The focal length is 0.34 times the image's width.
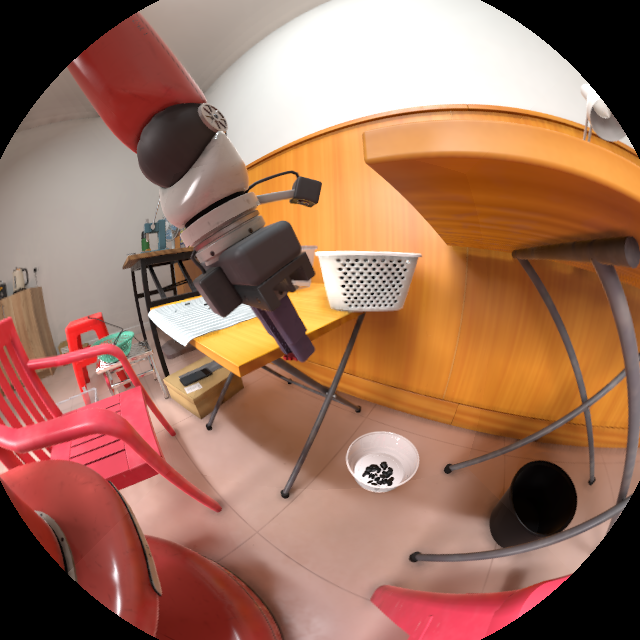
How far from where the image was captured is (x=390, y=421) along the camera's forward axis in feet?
2.572

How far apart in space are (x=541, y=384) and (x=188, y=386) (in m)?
1.441

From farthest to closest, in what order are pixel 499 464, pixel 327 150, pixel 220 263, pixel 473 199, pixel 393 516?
pixel 327 150 > pixel 499 464 > pixel 393 516 > pixel 220 263 > pixel 473 199

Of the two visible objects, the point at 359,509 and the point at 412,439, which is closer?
the point at 359,509

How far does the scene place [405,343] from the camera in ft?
2.513

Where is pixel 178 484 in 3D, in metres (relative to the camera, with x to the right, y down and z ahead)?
(-0.313, 0.364, 0.305)

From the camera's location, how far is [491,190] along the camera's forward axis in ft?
0.254

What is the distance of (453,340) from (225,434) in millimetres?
926

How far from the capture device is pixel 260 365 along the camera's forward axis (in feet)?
0.853

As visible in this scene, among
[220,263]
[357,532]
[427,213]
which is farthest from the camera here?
[357,532]

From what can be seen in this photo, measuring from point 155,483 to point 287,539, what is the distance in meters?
0.479

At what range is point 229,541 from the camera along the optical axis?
0.311 metres

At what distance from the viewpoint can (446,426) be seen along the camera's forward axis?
0.701 m

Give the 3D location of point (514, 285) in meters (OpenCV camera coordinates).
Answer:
(0.611, -0.108, 0.477)

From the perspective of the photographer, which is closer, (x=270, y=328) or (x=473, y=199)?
(x=473, y=199)

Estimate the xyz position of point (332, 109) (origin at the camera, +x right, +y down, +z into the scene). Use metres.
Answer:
(0.056, -0.950, 0.643)

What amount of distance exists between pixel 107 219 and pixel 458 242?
2844 mm

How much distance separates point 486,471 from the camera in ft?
1.458

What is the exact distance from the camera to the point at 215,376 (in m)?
0.924

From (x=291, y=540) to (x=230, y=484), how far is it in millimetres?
268

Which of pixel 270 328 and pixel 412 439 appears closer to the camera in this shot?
pixel 270 328

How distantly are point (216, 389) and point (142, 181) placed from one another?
8.205 ft

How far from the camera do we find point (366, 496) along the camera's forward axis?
0.473 meters
